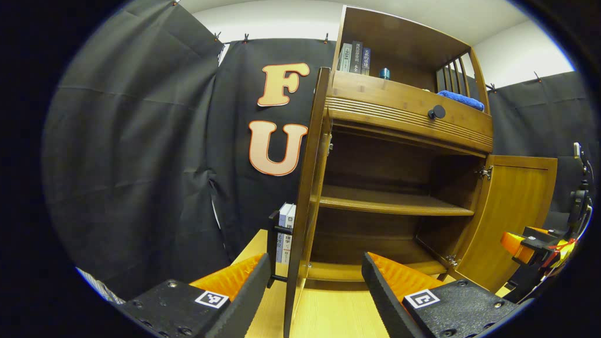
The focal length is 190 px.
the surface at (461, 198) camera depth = 0.486m
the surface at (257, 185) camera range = 1.054m
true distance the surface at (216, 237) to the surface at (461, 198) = 1.273m
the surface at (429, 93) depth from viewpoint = 0.385m
